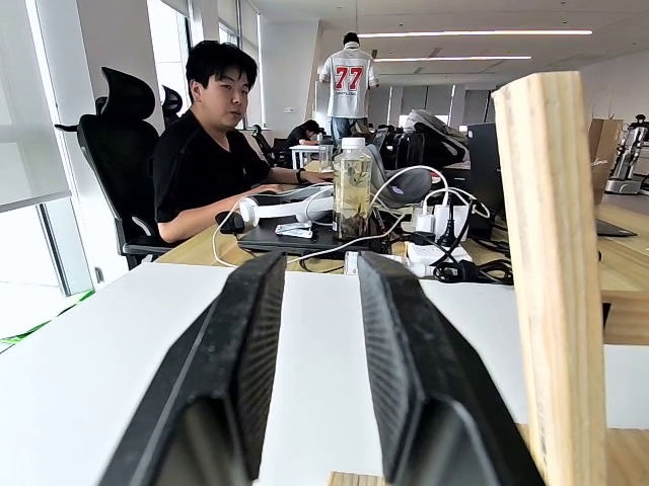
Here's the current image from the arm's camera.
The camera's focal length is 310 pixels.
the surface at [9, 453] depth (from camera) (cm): 21.7
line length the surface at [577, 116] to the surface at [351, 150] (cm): 43.5
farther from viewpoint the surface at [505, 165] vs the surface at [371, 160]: surface at [371, 160]
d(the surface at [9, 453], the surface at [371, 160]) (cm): 54.2
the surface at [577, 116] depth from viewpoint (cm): 11.4
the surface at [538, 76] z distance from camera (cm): 11.3
